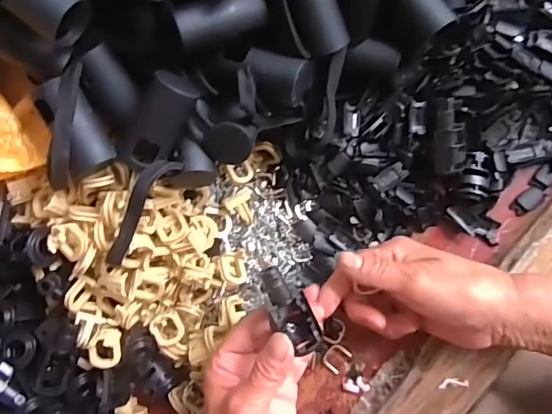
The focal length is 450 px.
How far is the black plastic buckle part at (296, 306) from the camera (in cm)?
27.1
